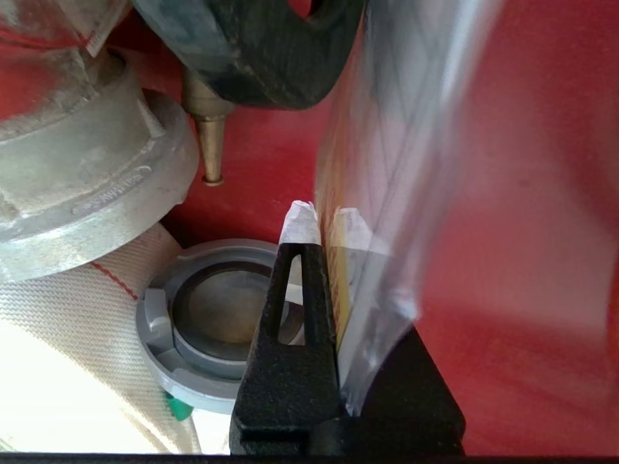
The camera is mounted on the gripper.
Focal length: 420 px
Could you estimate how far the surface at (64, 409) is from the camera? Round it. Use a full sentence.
The photo places the surface at (64, 409) at a depth of 23 cm.
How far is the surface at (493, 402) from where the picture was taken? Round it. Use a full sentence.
Relative to the camera, the surface at (493, 402) sits at a depth of 32 cm.
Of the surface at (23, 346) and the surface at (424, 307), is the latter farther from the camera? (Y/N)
Y.
